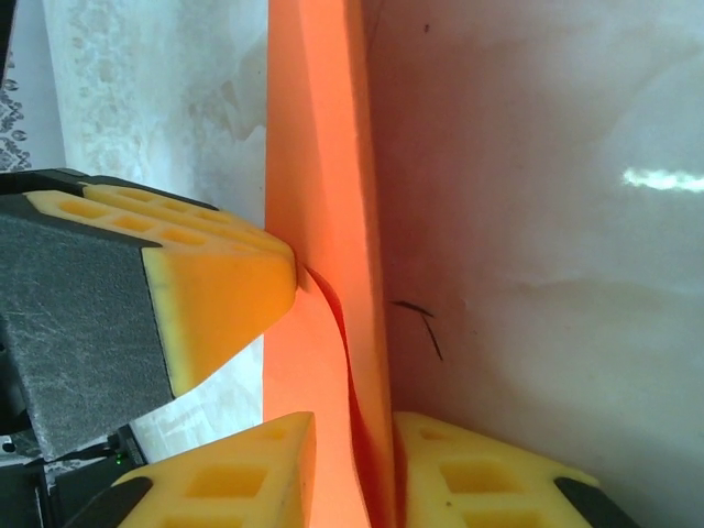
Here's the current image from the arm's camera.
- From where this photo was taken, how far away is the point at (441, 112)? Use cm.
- 8.0 centimeters
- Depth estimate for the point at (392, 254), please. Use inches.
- 3.8 inches
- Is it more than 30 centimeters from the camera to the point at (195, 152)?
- nope
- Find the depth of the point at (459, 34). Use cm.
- 7.5 centimeters
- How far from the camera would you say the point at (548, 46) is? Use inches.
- 2.5 inches
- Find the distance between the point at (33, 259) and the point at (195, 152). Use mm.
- 113 millimeters
